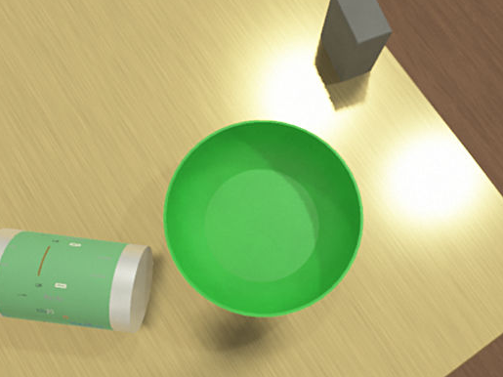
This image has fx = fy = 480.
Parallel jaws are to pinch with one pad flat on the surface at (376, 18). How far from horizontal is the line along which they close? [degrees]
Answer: 90
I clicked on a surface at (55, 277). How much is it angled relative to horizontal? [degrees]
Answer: 0
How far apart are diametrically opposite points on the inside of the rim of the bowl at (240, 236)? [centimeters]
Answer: 15.2
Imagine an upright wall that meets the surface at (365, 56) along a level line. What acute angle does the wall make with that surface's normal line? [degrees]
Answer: 90
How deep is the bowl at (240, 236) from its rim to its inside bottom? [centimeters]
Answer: 5.0
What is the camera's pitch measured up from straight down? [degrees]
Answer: 13
